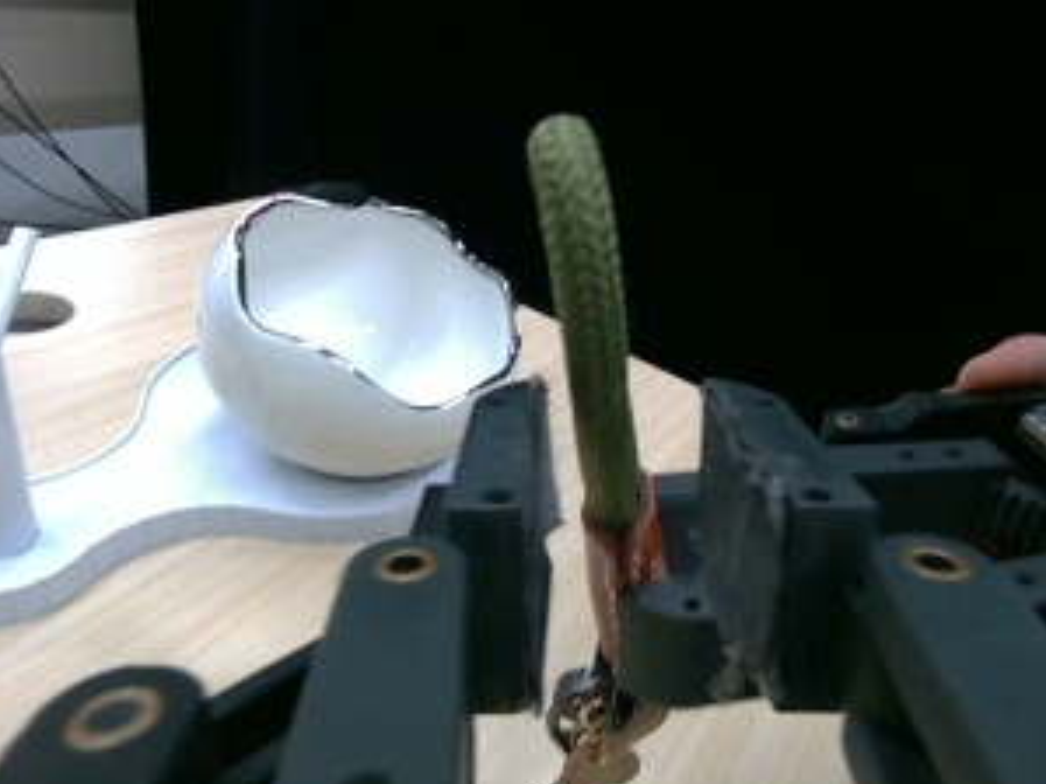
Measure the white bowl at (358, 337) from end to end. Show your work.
Physical span: about 12.9 cm
Opposite edges: (197, 324), (514, 351)
Span in the image = sqrt((514 - 197)^2 + (351 - 324)^2) = 318 px
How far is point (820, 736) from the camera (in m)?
0.28
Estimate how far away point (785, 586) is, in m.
0.08
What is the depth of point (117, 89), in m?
1.59
